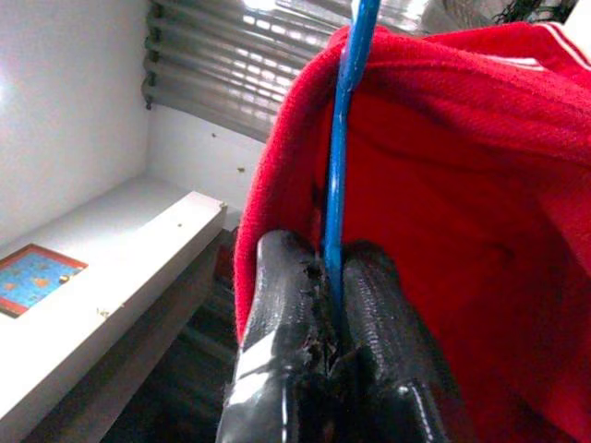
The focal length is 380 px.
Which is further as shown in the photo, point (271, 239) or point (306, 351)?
point (271, 239)

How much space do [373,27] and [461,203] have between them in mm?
90

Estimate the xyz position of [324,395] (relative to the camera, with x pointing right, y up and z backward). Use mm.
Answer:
(4, -27, -57)

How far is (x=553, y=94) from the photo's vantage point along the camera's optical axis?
3.42 inches

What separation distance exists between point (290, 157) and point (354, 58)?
0.027 metres

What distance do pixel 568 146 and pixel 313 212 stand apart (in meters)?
0.066

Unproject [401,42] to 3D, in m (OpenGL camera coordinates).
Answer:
(0.026, 0.044, -0.091)

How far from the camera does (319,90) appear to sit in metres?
0.089

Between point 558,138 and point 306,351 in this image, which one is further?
point 558,138

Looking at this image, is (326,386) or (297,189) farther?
(297,189)

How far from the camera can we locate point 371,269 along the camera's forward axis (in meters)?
0.076

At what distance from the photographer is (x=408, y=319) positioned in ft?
0.214

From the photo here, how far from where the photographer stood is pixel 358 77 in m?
0.083

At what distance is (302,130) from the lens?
0.091 m

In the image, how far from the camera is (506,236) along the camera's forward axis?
154mm

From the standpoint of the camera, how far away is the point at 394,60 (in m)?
0.091

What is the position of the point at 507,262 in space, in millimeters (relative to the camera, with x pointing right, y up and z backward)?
(91, -18, -159)

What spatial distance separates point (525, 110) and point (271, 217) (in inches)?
2.65

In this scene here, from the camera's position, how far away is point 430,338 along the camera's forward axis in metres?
0.065

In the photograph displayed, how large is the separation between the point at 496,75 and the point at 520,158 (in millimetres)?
31
